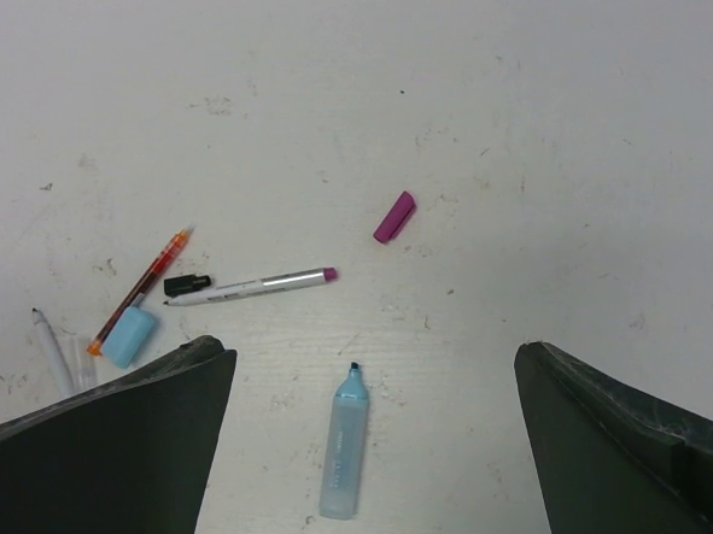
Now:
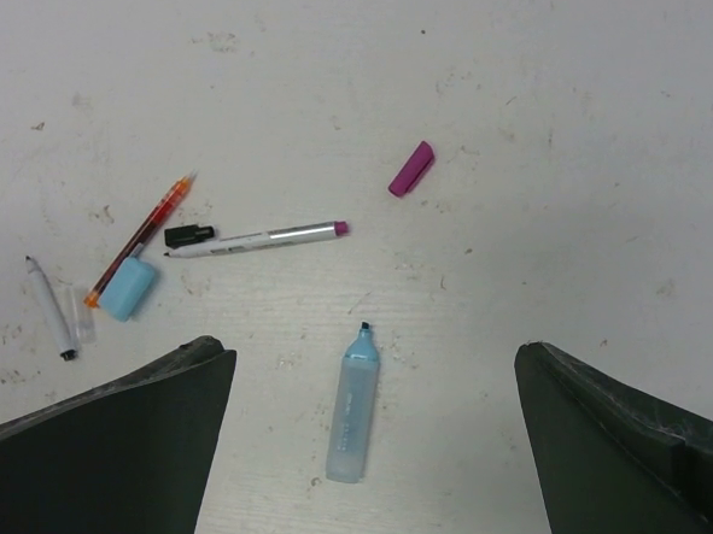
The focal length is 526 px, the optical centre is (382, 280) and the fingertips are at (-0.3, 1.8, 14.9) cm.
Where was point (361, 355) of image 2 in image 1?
[351, 394]
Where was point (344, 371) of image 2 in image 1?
[335, 410]
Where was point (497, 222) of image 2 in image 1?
[476, 264]
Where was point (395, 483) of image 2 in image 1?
[387, 519]
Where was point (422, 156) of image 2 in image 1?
[404, 204]
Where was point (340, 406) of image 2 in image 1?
[332, 444]
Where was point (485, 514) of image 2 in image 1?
out of view
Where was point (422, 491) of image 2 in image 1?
[414, 526]
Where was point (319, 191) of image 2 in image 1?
[309, 239]
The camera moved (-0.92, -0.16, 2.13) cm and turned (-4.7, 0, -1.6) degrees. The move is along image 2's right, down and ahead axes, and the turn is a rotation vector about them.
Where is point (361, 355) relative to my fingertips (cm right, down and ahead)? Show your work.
Same point in image 1: (351, 394)
Lens distortion: small
With the camera's turn undone = (351, 394) rotated by (4.7, 0, 1.6) degrees = (349, 349)
Parallax in x = 349 - 361 = -12 px
Pixels from centre = 349 - 382 = -33 px
Depth = (focal length * move right - pixels from centre * move ahead) / parallax = (526 * (-0.92) - (-33) * 2.13) / (-12) = (-483.92 - (-70.29)) / (-12) = -413.63 / (-12) = 34.5 cm
Right of the camera = (x - centre x) * depth / focal length = (361 - 382) * 34.5 / 526 = -1.4 cm
Down from the camera = (y - centre y) * depth / focal length = (355 - 280) * 34.5 / 526 = 4.9 cm
From the fingertips = (right, down, depth) - fingertips = (-1.4, 4.9, 34.5) - (-0.3, 1.8, 14.9) = (-1.1, 3.1, 19.6) cm
Would the fingertips close on that exact spot? no
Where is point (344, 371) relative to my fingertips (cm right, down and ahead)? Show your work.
Same point in image 1: (335, 410)
Lens distortion: small
With the camera's turn undone = (335, 410) rotated by (4.7, 0, 1.6) degrees = (333, 364)
Parallax in x = 333 - 344 = -11 px
Pixels from centre = 333 - 382 = -49 px
Depth = (focal length * move right - pixels from centre * move ahead) / parallax = (526 * (-0.92) - (-49) * 2.13) / (-11) = (-483.92 - (-104.37)) / (-11) = -379.55 / (-11) = 34.5 cm
Right of the camera = (x - centre x) * depth / focal length = (344 - 382) * 34.5 / 526 = -2.5 cm
Down from the camera = (y - centre y) * depth / focal length = (371 - 280) * 34.5 / 526 = 6.0 cm
From the fingertips = (right, down, depth) - fingertips = (-2.5, 6.0, 34.5) - (-0.3, 1.8, 14.9) = (-2.2, 4.2, 19.6) cm
Would the fingertips close on that exact spot? no
